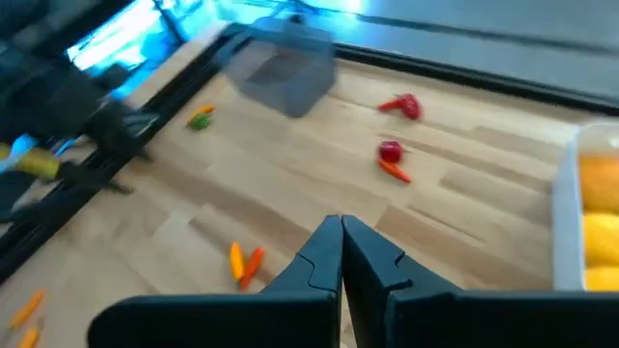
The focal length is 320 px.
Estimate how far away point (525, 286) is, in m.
0.322
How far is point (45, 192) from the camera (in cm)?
60.2
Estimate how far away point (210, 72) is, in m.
0.679
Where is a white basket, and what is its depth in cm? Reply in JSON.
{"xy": [596, 139], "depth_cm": 32.4}
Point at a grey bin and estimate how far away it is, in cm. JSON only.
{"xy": [280, 68], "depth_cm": 63.1}
